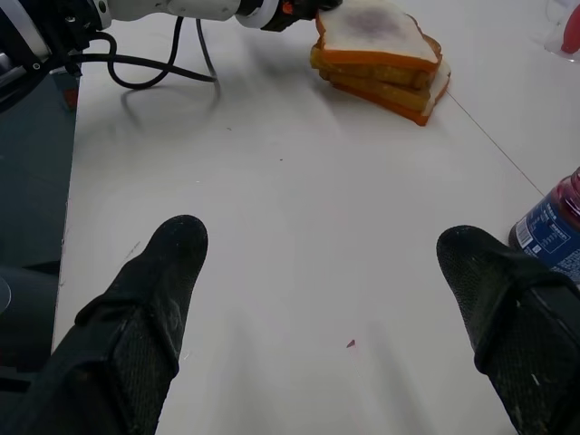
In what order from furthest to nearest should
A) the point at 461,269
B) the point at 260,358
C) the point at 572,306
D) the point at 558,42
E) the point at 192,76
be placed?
the point at 558,42 → the point at 192,76 → the point at 260,358 → the point at 461,269 → the point at 572,306

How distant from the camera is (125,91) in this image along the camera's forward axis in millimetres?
341

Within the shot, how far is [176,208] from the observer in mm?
258

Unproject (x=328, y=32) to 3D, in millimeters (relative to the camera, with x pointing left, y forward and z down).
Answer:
(-42, 338, -178)

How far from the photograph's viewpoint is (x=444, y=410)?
193mm

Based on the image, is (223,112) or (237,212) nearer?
(237,212)

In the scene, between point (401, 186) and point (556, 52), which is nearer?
point (401, 186)

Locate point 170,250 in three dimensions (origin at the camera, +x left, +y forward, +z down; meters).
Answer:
(0.026, 0.080, 0.007)

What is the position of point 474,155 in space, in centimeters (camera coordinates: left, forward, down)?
(-18.3, 34.0, -6.1)

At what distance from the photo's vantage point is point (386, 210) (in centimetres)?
27.9

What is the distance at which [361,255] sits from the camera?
9.76 inches

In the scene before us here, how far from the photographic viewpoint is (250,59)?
40.0 centimetres

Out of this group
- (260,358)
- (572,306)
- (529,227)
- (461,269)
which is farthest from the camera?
(529,227)

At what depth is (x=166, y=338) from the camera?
71 millimetres

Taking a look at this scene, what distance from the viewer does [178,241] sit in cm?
8.5

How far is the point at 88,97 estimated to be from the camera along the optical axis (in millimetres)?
329

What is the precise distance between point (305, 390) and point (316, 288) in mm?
61

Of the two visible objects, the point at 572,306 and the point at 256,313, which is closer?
the point at 572,306

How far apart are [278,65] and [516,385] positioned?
39.0 centimetres

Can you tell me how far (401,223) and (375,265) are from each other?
0.049m

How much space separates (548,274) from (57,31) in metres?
0.325

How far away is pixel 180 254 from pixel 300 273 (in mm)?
157

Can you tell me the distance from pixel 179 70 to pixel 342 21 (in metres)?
0.170
